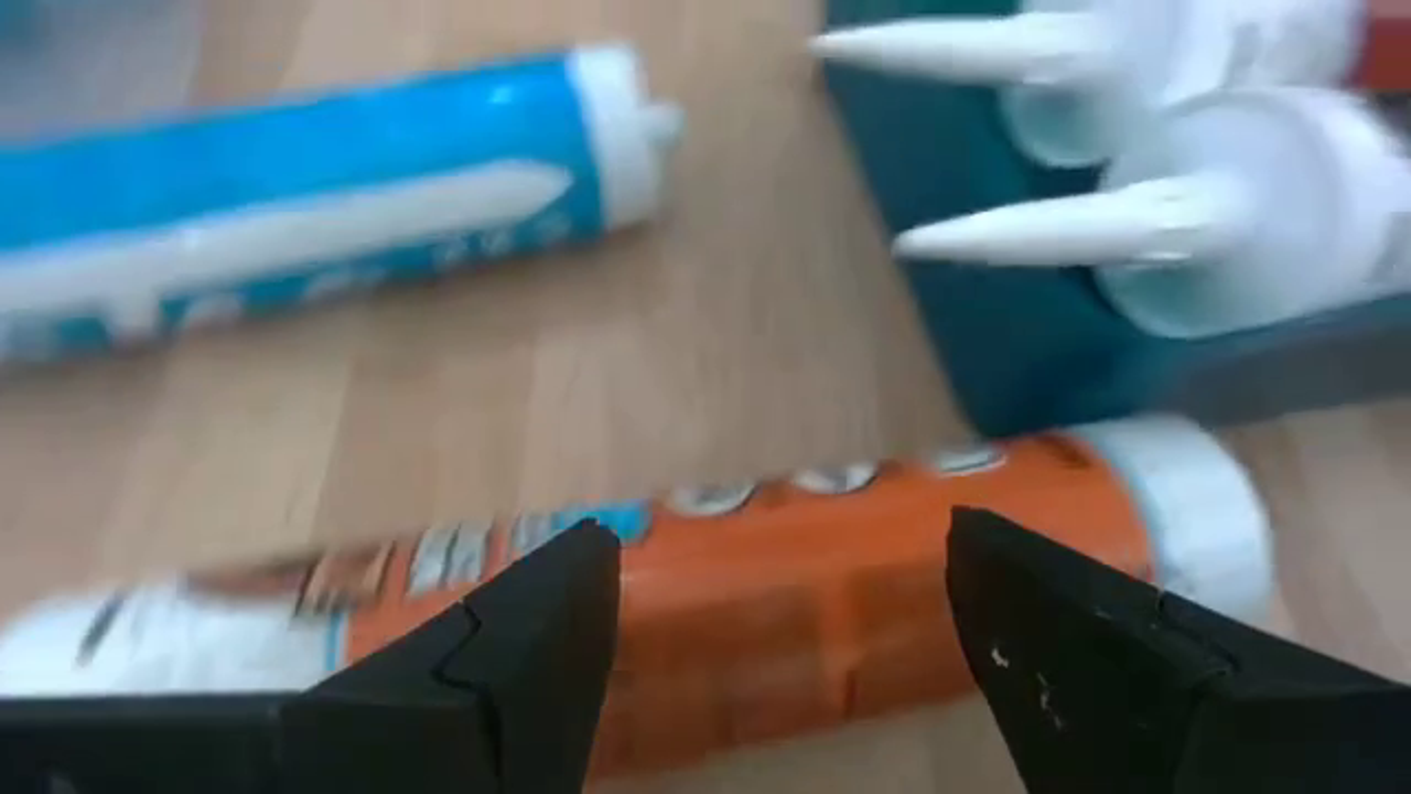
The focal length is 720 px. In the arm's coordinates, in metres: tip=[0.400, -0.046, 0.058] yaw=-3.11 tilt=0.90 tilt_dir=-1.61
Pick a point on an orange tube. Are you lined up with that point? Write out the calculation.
Orange tube: at (750, 585)
Going straight down, the gripper lands at: (759, 569)
Error right in the image ~ -0.001 m
Error up in the image ~ -0.003 m
Image right, in the arm's axes = (cos(yaw), sin(yaw)) = (cos(-3.11), sin(-3.11)) = (-1.000, -0.032)
Image up, in the arm's axes = (-sin(yaw), cos(yaw)) = (0.032, -1.000)
Move = error right * image right + error up * image up = -0.001 * (-1.000, -0.032) + (-0.003) * (0.032, -1.000) = (0.001, 0.003) m
New position = tip + move = (0.400, -0.046) + (0.001, 0.003) = (0.401, -0.043) m
Distance to move = sqrt(0.001**2 + 0.003**2) = 0.003 m
Lined up (within 0.02 m)? 0.003 < 0.02, so yes
